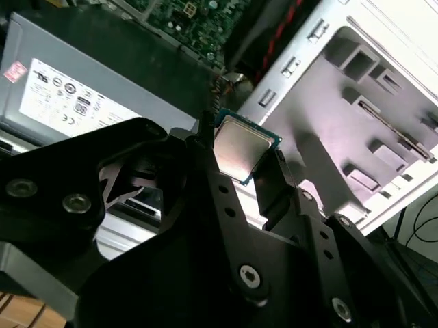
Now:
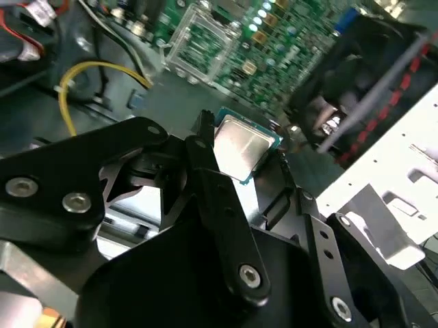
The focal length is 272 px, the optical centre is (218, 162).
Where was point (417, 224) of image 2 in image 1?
[381, 202]
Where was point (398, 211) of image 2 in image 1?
[357, 183]
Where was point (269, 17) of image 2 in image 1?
out of view
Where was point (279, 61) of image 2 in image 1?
[223, 4]
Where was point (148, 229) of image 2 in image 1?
hidden
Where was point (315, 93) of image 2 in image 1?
[248, 27]
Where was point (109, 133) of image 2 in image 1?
on the gripper
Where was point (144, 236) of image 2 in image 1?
hidden
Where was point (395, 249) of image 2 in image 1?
[336, 205]
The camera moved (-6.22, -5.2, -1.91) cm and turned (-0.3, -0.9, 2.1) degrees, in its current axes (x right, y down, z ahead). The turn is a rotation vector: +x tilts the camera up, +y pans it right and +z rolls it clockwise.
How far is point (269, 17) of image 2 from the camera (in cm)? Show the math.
In image 1: out of view, so can't triangulate
Depth by eye ≈ 26.4 cm
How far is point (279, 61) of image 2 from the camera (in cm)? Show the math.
In image 1: (223, 4)
Lens distortion: small
Corrected for the turn = (223, 4) rotated by (0.3, 0.9, -2.1) degrees = (221, 2)
Shift in y = 2 - 61 = -59 px
Pixels from centre = 2 - 162 = -160 px
Depth = (focal length * move down - pixels from centre * move ahead) / shift = (272 * (-5.2) - (-160) * (-1.91)) / (-59) = (-1414.4 - 305.6) / (-59) = -1720 / (-59) = 29.2 cm
